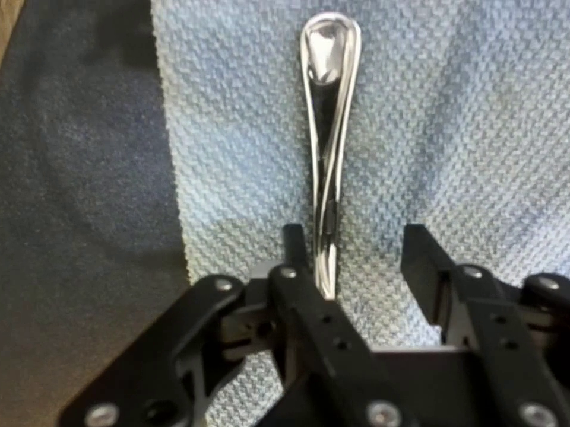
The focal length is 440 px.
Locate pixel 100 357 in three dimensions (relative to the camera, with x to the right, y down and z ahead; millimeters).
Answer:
(-85, 67, 199)

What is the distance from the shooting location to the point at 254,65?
16.6cm

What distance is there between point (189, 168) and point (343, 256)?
0.07 meters

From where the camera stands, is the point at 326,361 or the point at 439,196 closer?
the point at 326,361

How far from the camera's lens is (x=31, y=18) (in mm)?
168

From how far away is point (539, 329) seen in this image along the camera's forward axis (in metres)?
0.12

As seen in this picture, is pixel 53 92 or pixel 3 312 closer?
pixel 53 92

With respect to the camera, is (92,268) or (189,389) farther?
(92,268)

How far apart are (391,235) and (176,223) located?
0.09m

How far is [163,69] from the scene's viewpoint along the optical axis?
16.5 centimetres

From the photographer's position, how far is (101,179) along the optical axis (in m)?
0.18

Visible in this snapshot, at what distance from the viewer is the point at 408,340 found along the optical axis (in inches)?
7.80

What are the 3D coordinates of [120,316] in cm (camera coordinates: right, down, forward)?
(-7.4, 4.6, 19.4)

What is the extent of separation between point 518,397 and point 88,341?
0.18 meters

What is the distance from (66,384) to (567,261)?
9.28 inches

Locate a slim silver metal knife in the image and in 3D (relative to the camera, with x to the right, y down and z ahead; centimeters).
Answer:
(328, 143), at (1.7, -2.8, 17.3)

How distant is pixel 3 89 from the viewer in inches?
6.84

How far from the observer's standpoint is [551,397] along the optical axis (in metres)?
0.07
